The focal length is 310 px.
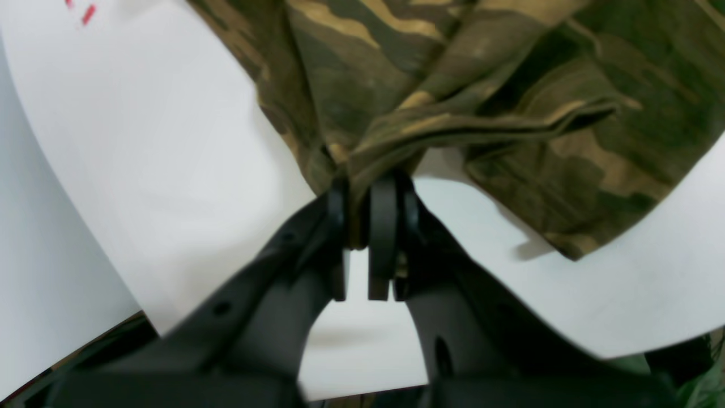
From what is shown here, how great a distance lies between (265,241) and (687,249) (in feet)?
0.797

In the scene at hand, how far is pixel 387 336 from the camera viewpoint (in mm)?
217

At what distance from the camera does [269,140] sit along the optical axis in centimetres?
20.0

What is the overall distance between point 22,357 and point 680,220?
61.1 centimetres

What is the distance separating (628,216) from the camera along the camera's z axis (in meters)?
0.139

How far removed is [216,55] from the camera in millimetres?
195

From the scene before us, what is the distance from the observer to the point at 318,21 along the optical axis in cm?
15.4

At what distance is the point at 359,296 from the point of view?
0.702ft

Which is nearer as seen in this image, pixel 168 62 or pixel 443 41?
pixel 443 41

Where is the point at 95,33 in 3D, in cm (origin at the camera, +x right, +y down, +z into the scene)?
(-20.9, -13.3, 23.1)

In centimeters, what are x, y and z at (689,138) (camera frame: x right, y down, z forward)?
(13.2, -2.8, 12.4)

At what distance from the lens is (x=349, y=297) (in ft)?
0.713

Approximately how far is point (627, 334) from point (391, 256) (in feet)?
0.518

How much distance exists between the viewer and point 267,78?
176 mm

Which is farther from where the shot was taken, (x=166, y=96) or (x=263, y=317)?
(x=166, y=96)

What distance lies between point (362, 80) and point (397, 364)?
0.191 meters

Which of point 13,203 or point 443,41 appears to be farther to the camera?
point 13,203

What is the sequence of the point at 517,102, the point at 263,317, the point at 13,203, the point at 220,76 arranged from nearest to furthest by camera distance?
the point at 263,317, the point at 517,102, the point at 220,76, the point at 13,203

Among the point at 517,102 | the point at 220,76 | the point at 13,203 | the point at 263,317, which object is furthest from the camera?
the point at 13,203

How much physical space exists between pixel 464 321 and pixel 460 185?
112 mm

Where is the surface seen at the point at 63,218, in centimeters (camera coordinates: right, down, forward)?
(-37.8, 1.4, 37.5)

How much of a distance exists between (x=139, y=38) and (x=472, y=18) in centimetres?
22.6

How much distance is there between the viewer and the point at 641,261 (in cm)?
14.9
